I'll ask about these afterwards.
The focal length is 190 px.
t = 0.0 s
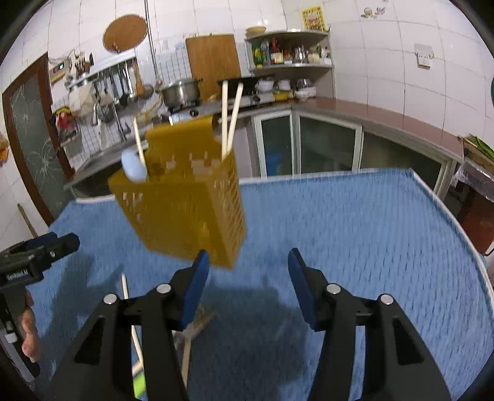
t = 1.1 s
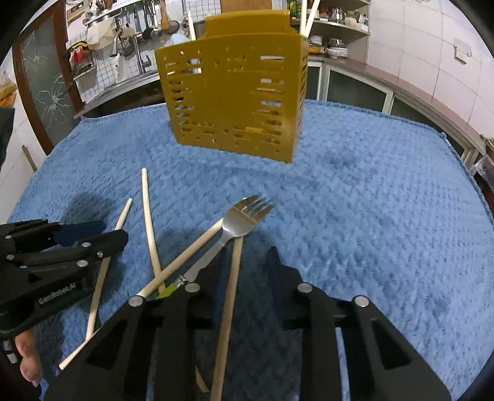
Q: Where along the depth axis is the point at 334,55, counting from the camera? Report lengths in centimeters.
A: Approximately 104.9 cm.
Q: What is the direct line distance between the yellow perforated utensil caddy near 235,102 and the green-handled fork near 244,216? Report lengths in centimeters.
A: About 10.8 cm.
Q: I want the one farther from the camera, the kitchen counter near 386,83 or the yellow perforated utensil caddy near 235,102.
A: The kitchen counter.
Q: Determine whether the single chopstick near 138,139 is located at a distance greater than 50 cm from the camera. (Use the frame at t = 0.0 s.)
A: no
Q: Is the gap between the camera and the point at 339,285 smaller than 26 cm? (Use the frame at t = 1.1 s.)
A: yes
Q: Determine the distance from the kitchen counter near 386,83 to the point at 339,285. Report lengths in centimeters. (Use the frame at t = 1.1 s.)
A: I'd say 103.2 cm.
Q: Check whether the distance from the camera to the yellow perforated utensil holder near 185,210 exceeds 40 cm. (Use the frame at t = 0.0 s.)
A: no
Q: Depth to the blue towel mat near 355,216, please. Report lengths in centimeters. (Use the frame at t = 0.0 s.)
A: The depth is 26.7 cm.
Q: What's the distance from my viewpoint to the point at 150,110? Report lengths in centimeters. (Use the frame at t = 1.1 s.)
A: It's about 33.6 cm away.
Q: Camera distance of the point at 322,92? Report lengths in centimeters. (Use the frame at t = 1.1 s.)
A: Close to 109.1 cm.
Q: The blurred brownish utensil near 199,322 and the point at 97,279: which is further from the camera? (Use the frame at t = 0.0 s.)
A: the point at 97,279
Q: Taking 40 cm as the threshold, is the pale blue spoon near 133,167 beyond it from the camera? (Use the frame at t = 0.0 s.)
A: no
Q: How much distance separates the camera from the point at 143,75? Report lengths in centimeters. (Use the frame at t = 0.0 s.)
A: 103.2 cm.
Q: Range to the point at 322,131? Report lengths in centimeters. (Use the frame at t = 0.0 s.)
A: I'd estimate 106.5 cm.
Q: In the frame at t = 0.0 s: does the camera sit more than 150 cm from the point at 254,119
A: no
